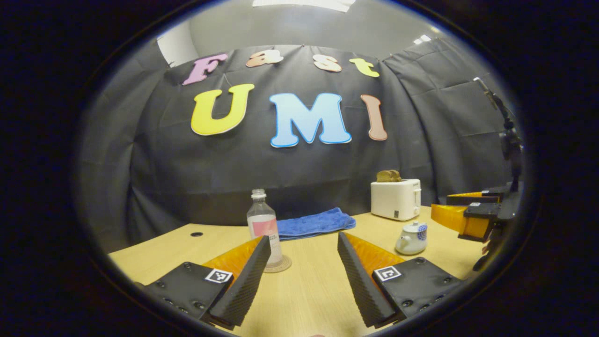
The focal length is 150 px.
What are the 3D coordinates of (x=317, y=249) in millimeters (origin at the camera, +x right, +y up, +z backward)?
(50, -247, -365)

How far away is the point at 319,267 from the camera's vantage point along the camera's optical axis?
26.9cm

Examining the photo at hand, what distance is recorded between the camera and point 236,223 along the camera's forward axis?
24.31 inches

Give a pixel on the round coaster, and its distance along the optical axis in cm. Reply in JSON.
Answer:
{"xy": [279, 265], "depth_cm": 28.3}

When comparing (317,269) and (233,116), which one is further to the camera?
(233,116)

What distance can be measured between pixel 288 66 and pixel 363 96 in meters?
0.500

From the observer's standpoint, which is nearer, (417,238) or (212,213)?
(417,238)

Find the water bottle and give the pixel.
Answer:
[263,224]

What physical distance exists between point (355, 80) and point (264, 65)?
58.2 cm

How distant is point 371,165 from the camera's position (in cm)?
69.9

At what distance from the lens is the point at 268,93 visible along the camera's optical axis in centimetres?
65.9

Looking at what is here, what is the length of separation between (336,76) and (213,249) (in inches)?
44.94

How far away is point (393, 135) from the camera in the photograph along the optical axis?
75.2 cm

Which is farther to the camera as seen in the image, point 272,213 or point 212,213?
point 212,213

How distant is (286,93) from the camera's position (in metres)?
0.669

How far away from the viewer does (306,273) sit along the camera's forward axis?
0.251 metres

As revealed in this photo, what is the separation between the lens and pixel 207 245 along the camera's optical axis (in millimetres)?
382

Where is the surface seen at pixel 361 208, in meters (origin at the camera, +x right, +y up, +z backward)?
(0.306, -0.204, -0.680)

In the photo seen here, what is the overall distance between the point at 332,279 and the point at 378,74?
136.7 centimetres
